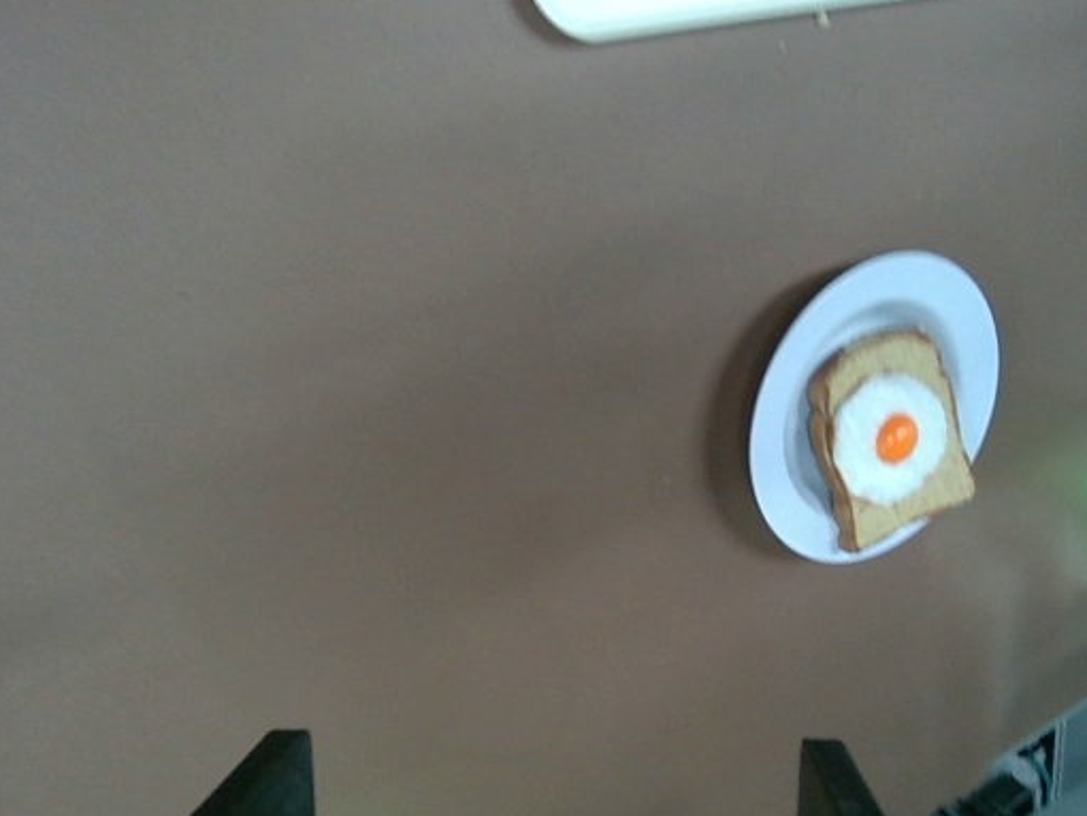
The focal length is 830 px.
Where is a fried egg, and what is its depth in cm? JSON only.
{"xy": [889, 425], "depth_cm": 55.9}
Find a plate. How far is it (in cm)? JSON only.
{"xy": [898, 290], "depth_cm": 53.4}
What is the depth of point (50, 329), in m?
0.364
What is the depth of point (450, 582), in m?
0.499
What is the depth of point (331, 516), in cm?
45.2
